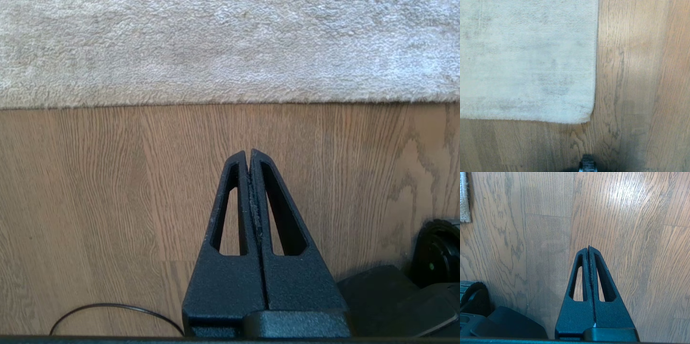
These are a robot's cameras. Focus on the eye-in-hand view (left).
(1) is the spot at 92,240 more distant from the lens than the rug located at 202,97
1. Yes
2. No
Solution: 1. Yes
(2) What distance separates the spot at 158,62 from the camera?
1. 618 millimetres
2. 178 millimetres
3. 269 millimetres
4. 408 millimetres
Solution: 4. 408 millimetres
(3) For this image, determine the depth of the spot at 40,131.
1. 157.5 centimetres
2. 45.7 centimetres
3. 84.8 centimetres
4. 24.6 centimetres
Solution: 2. 45.7 centimetres
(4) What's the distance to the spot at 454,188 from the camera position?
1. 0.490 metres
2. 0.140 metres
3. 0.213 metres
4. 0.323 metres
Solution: 1. 0.490 metres
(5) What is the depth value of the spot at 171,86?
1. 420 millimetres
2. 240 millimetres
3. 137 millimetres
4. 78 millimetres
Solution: 1. 420 millimetres
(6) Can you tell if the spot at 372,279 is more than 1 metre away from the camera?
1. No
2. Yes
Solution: 1. No
